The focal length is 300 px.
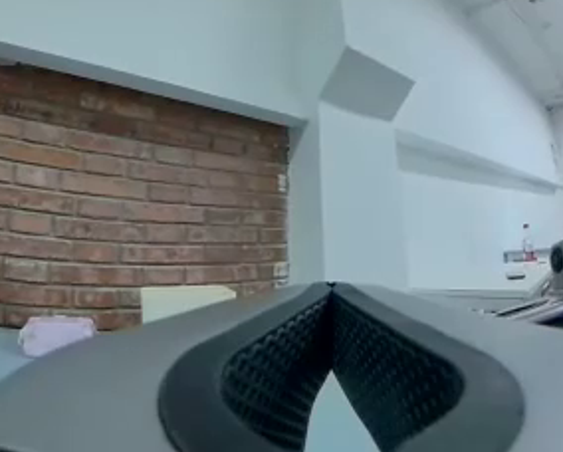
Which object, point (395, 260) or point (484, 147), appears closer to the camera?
point (395, 260)

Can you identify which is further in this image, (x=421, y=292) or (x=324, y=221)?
(x=421, y=292)

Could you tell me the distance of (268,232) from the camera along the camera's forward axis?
3.404 ft

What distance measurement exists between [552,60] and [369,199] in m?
4.530

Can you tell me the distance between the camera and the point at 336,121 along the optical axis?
3.177 ft

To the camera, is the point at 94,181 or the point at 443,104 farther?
the point at 443,104

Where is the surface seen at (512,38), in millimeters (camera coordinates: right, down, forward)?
(2792, -2122, 2443)

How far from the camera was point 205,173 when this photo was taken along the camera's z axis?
92.4 centimetres

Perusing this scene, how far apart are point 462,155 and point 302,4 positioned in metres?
1.420

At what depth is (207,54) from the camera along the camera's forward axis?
0.783m

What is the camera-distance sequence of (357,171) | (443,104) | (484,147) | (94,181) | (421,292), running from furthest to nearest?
(484,147) > (443,104) > (421,292) > (357,171) > (94,181)

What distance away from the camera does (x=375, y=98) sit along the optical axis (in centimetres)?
101.1

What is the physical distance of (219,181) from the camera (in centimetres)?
94.8

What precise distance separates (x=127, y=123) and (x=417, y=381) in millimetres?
923

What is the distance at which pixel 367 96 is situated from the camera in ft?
3.242

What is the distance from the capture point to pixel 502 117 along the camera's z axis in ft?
7.330

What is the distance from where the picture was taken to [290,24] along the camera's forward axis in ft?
3.119

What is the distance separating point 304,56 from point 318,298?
3.510 feet

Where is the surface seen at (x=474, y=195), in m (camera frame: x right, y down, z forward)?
(1.449, -0.165, 1.983)

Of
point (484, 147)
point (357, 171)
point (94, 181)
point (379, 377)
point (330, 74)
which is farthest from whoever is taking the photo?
point (484, 147)

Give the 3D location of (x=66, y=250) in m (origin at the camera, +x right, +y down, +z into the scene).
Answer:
(-0.545, 0.089, 0.726)

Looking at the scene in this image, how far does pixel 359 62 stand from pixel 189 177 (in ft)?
2.189

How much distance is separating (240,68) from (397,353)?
93.5 cm
